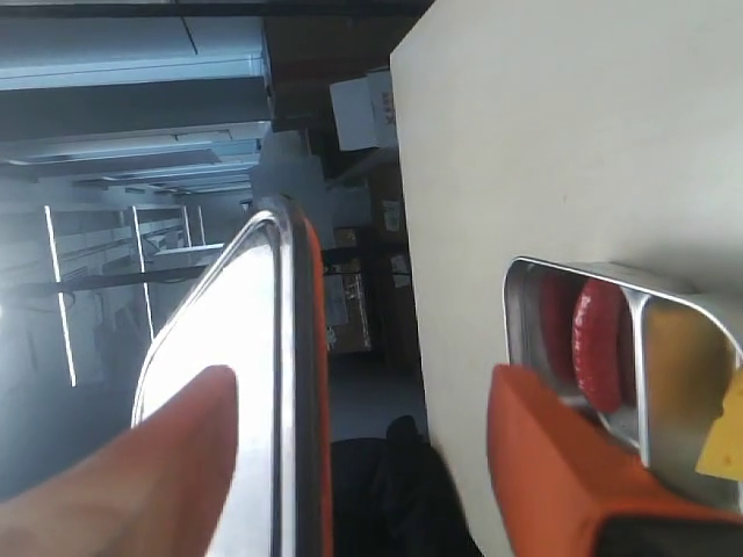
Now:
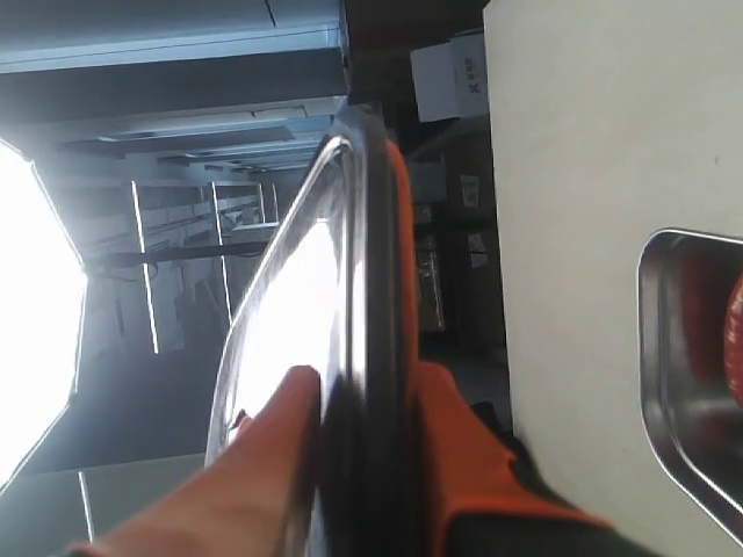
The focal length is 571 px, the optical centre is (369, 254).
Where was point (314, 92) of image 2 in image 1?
[238, 117]
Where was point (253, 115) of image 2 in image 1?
[176, 138]
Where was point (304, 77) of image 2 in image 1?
[228, 102]
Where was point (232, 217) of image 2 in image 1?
[155, 241]
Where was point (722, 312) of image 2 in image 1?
[570, 326]
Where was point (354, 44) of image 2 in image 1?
[276, 76]
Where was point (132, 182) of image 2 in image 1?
[46, 207]
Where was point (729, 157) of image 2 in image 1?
[574, 197]
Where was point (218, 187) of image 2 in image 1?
[140, 211]
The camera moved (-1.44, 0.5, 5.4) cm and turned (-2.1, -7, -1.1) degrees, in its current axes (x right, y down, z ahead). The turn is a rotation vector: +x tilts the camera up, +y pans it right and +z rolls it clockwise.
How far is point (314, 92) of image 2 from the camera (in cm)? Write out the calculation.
Same point in image 1: (238, 117)
Lens distortion: small
With the camera's turn undone = (238, 117) rotated by (2.1, 7, 1.1) degrees = (312, 96)
Disparity in y = 96 - 92 = 4 px, too small to triangulate
Estimated depth ≈ 300.2 cm
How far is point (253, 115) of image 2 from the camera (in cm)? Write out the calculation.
Same point in image 1: (176, 138)
Lens distortion: small
With the camera's turn undone = (176, 138) rotated by (2.1, 7, 1.1) degrees = (252, 117)
Disparity in y = 117 - 115 = 2 px, too small to triangulate
Estimated depth ≈ 392.0 cm
